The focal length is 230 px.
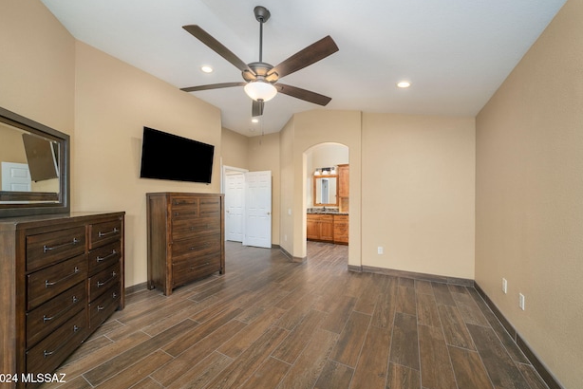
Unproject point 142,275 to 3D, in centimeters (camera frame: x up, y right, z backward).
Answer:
(-115, -211, -315)

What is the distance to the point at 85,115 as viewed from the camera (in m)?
2.61

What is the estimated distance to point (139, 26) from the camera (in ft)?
7.39

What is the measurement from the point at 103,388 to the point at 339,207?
6.38 metres

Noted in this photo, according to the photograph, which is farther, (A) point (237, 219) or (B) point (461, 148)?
(A) point (237, 219)

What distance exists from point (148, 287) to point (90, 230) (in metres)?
1.53

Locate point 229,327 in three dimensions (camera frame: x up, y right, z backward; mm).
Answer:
(-1365, -640, -2291)

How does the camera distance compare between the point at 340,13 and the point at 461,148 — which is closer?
the point at 340,13

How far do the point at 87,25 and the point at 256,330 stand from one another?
357cm

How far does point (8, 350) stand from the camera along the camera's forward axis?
1.31 m

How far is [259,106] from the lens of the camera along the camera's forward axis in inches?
96.5

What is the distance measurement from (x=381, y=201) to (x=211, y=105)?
3.58 metres

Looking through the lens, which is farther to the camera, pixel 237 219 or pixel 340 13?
pixel 237 219

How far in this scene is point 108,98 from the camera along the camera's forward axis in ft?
9.16

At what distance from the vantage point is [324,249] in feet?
19.6

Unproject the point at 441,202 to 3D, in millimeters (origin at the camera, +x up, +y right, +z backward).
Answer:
(-131, 2404, -3664)

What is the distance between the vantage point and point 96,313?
2099 millimetres

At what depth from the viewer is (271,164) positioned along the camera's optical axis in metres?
6.09

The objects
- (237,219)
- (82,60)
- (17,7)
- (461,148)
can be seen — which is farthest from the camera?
(237,219)

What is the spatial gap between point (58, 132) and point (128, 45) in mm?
1246

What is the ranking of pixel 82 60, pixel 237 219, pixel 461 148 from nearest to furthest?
pixel 82 60
pixel 461 148
pixel 237 219

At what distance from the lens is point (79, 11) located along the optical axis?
2098mm

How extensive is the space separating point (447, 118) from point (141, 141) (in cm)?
466
